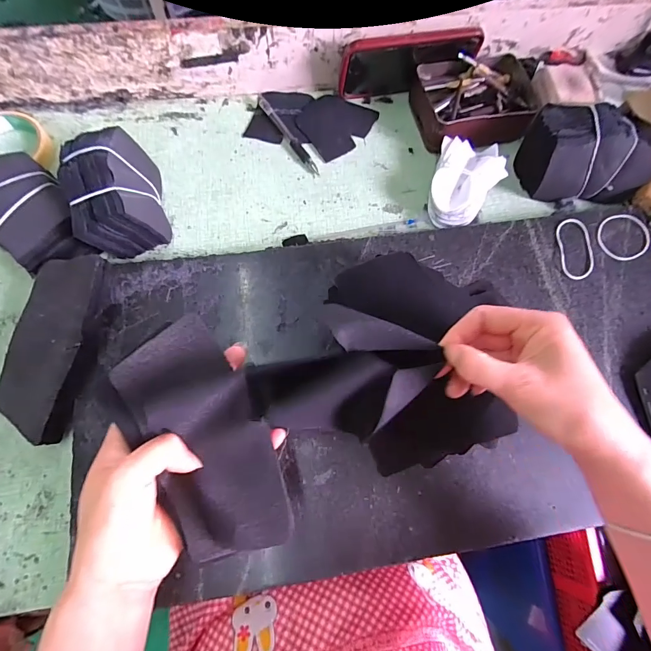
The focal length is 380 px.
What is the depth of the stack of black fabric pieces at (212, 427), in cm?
25.3
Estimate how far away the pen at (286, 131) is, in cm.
45.2
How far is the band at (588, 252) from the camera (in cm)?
39.7
